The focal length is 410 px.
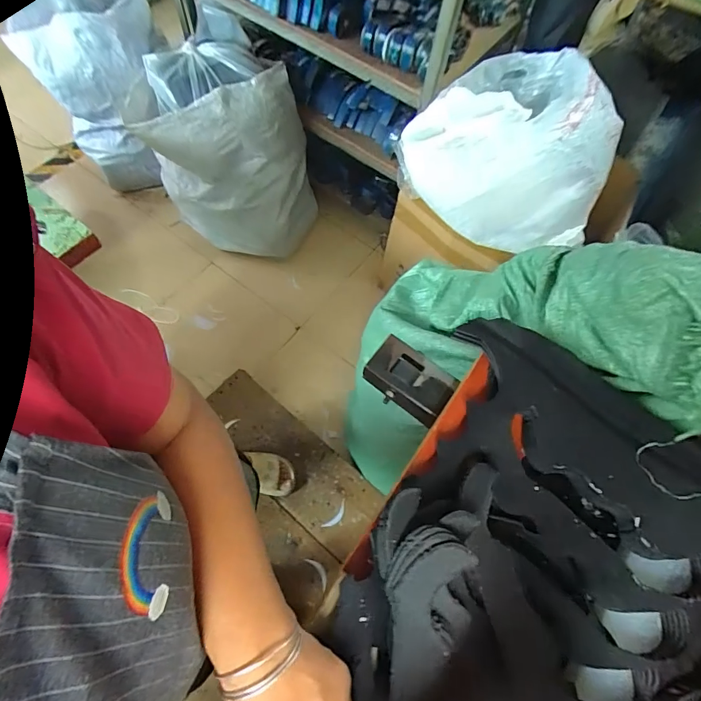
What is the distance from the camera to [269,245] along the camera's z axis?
5.104 ft

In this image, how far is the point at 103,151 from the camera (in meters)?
1.509

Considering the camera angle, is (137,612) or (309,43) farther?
(309,43)

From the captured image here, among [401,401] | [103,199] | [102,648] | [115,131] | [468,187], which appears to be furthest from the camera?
[103,199]

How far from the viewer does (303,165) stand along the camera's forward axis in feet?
4.715

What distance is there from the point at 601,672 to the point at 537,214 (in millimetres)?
979

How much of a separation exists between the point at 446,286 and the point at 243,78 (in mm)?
930

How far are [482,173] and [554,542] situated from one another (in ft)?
2.796

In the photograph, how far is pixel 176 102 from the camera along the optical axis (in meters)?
1.208

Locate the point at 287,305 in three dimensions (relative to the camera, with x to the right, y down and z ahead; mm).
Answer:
(-253, -180, 1636)

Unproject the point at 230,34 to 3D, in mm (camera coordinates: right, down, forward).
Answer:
(-374, -981, 1275)

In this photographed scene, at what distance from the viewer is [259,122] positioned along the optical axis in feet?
4.225

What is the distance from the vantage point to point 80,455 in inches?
7.66

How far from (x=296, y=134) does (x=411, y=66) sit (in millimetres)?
426

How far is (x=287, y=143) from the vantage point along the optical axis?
1.358 meters

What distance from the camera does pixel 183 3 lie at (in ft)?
4.310

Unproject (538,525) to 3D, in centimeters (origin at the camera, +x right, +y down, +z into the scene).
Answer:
(19.3, 18.0, 42.2)

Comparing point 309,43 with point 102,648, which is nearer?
point 102,648

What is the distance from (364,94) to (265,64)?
0.324m

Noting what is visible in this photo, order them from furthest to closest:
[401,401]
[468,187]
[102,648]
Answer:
1. [468,187]
2. [401,401]
3. [102,648]

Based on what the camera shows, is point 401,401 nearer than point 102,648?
No

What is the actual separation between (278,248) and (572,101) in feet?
3.327

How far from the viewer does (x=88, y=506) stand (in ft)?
0.631
